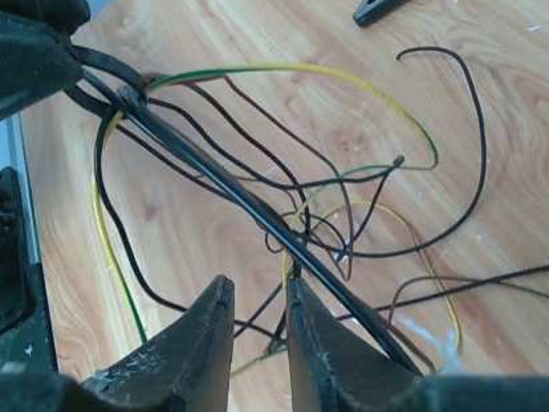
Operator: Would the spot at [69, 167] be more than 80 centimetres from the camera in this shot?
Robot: No.
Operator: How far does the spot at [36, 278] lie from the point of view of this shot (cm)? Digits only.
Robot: 44.8
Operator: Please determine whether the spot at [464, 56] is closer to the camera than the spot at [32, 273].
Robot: Yes.
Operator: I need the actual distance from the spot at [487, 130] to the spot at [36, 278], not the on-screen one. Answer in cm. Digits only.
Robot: 38.1
